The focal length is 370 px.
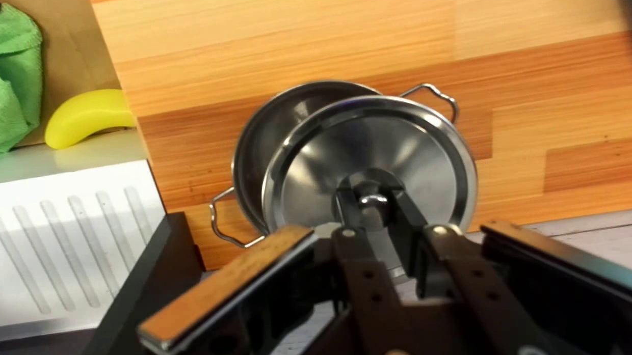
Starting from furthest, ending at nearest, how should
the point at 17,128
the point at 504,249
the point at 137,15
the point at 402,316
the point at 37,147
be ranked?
the point at 37,147 → the point at 17,128 → the point at 137,15 → the point at 504,249 → the point at 402,316

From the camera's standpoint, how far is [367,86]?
19.4 centimetres

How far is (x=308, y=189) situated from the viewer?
7.21 inches

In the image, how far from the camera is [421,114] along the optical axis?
0.558ft

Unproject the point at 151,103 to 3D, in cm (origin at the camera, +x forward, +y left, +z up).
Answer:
(21.2, 9.3, 4.2)

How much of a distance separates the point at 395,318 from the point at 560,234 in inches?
7.62

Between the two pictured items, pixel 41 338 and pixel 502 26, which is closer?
pixel 502 26

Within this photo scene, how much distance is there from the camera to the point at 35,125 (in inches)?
11.99

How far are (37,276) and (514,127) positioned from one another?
332 mm

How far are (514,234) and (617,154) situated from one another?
15.5 centimetres

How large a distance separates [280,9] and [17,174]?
0.685ft

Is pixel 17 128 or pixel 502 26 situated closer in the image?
pixel 502 26

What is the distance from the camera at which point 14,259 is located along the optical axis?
10.21 inches

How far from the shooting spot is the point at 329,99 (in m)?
0.20

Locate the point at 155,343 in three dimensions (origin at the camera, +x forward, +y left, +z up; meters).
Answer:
(0.078, 0.033, -0.035)

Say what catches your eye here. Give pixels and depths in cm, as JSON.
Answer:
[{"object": "lid", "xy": [365, 145], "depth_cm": 17.5}, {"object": "silver pot", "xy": [270, 130], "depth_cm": 20.2}]

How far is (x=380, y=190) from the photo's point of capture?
16.6cm

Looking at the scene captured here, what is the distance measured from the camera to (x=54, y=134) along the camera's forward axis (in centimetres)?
29.3
